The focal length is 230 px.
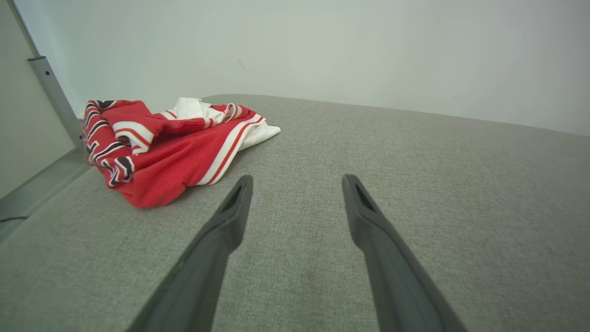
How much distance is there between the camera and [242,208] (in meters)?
0.087

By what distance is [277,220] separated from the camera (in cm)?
20.5

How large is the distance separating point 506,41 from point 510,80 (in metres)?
0.097

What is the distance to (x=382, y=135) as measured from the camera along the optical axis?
1.058 feet

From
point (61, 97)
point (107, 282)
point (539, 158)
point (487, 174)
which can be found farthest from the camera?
point (61, 97)

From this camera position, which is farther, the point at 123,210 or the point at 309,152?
the point at 309,152

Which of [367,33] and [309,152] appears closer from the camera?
[309,152]

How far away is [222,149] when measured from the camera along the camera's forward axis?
0.771ft

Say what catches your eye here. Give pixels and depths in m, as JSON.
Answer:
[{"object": "grey metal post", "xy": [52, 92], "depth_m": 0.611}]

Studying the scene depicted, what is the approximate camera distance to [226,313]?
154mm

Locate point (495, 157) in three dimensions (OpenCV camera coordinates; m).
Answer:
(0.268, -0.004, 0.287)

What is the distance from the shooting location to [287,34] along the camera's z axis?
0.558 meters

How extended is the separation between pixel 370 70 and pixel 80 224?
61.5cm

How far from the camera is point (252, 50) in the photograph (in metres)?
0.590

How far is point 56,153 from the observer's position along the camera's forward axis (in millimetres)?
668

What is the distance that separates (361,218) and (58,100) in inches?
36.26

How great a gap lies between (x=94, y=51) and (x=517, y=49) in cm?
113.7

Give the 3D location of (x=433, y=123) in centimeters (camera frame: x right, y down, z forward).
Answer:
(23.9, -6.2, 37.7)
